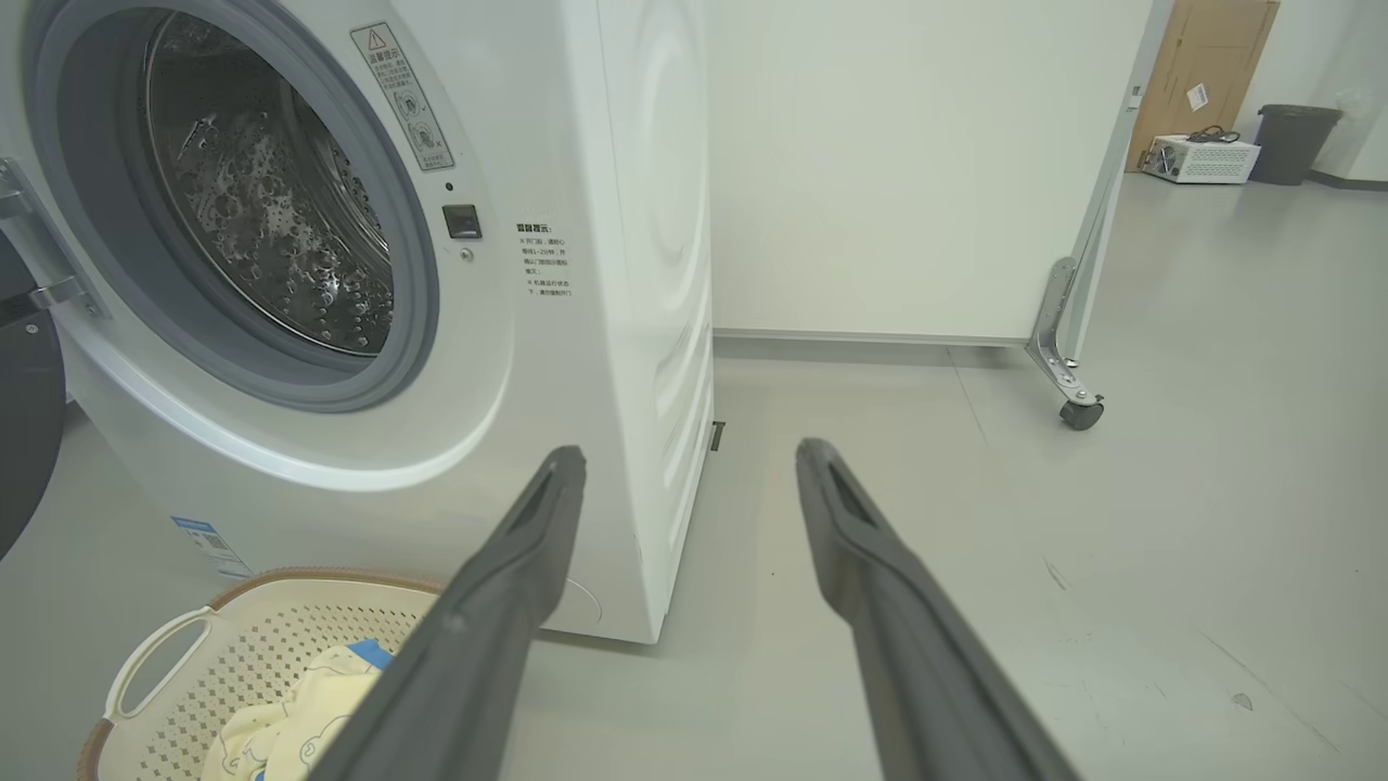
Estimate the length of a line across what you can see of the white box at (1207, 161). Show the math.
True size: about 46.5 cm
Edge pixels: (1147, 156), (1254, 165)
Apparent size = sqrt((1254 - 1147)^2 + (165 - 156)^2) = 107 px
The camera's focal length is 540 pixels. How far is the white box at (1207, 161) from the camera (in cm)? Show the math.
Depth = focal length * true size / apparent size = 540 * 46.5 / 107 = 234.7 cm
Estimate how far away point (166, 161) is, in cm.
45.6
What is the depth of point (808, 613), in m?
0.63
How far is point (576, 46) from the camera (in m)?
0.28
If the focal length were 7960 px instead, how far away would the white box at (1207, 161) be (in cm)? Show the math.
Depth = focal length * true size / apparent size = 7960 * 46.5 / 107 = 3459.3 cm
